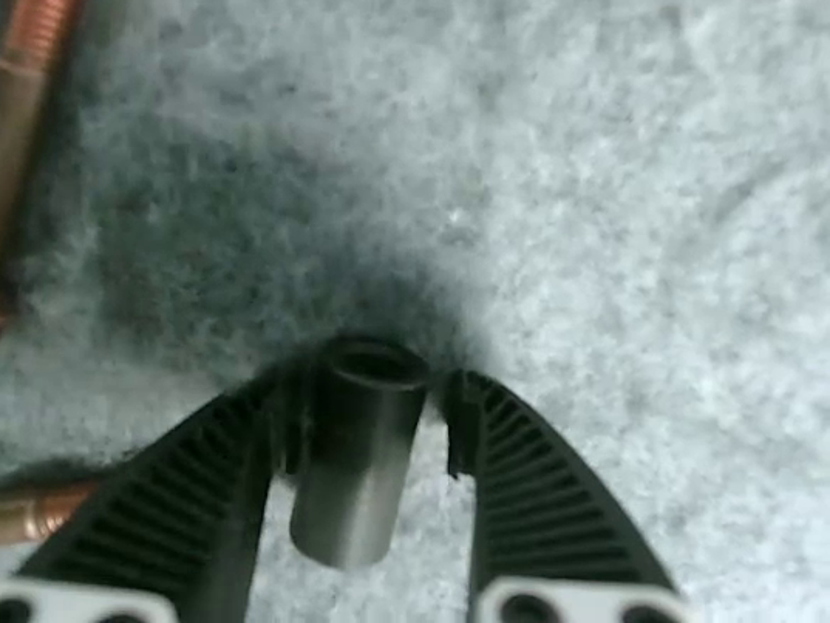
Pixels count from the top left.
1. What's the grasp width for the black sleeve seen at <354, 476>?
1.6 cm.
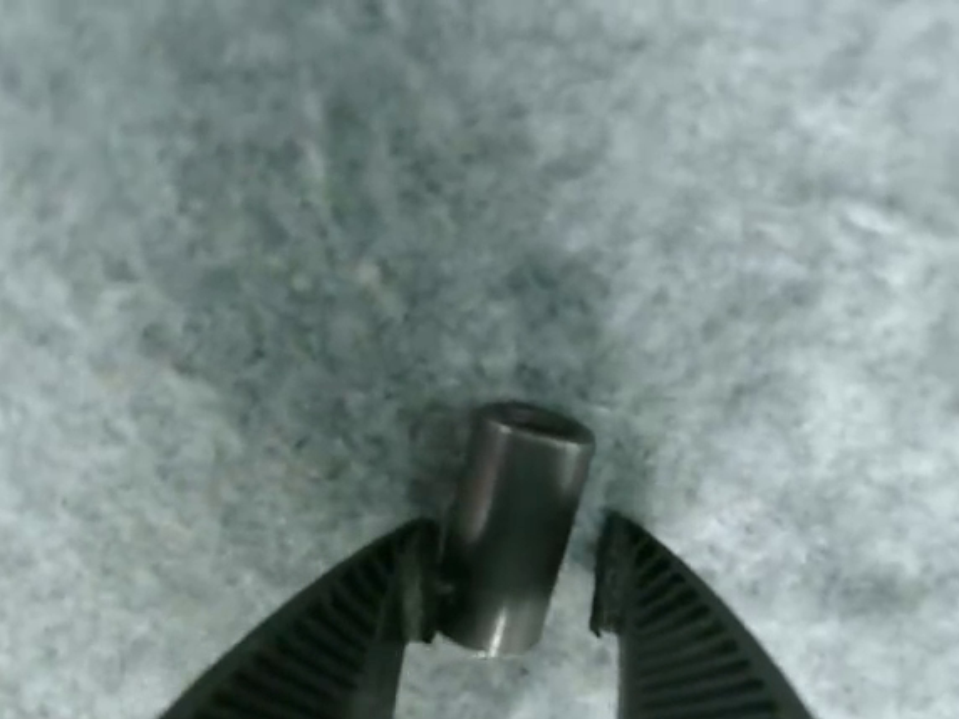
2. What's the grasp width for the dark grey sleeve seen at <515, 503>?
1.7 cm.
